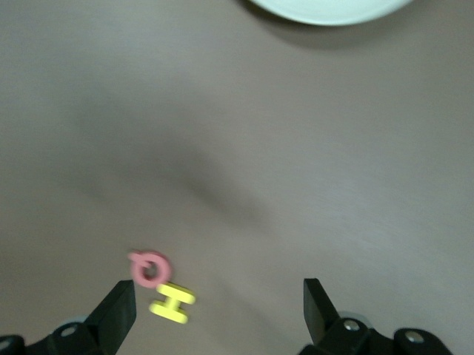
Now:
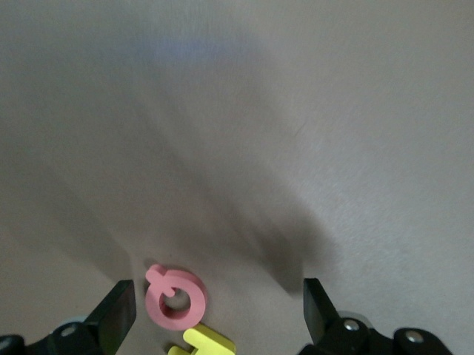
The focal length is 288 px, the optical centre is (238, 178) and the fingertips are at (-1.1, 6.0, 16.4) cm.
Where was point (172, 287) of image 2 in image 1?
[147, 261]
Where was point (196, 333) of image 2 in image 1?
[168, 288]
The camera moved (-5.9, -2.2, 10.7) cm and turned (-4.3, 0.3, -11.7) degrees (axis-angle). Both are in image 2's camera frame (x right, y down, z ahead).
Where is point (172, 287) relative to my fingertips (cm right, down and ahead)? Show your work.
Match in image 1: (147, 261)
Lens distortion: small
Corrected for the turn = (147, 261) rotated by (4.3, -0.3, 11.7) degrees = (134, 218)
Shift in y = 218 − 287 = -69 px
Pixels from centre = 218 − 178 = 40 px
Depth = (focal length × move down − pixels from centre × move ahead) ÷ shift = (288 × (-2.2) − 40 × 10.7) ÷ (-69) = (-633.6 − 428) ÷ (-69) = -1061.6 ÷ (-69) = 15.4 cm
Right of the camera = (x − centre x) × depth ÷ focal length = (172 − 238) × 15.4 ÷ 288 = -3.5 cm
Down from the camera = (y − centre y) × depth ÷ focal length = (287 − 178) × 15.4 ÷ 288 = 5.8 cm
Offset = (right, down, depth) − fingertips = (-3.5, 5.8, 15.4) − (-1.1, 6.0, 16.4) = (-2.4, -0.2, -1.0) cm
Would closing now pinch that exact spot? maybe
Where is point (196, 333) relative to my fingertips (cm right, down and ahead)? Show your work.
Match in image 1: (168, 288)
Lens distortion: small
Corrected for the turn = (168, 288) rotated by (4.3, -0.3, 11.7) degrees = (150, 248)
Shift in y = 248 − 333 = -85 px
Pixels from centre = 248 − 178 = 70 px
Depth = (focal length × move down − pixels from centre × move ahead) ÷ shift = (288 × (-2.2) − 70 × 10.7) ÷ (-85) = (-633.6 − 749) ÷ (-85) = -1382.6 ÷ (-85) = 16.3 cm
Right of the camera = (x − centre x) × depth ÷ focal length = (196 − 238) × 16.3 ÷ 288 = -2.4 cm
Down from the camera = (y − centre y) × depth ÷ focal length = (333 − 178) × 16.3 ÷ 288 = 8.8 cm
Offset = (right, down, depth) − fingertips = (-2.4, 8.8, 16.3) − (-1.1, 6.0, 16.4) = (-1.3, 2.8, -0.1) cm
Would closing now pinch that exact spot? no
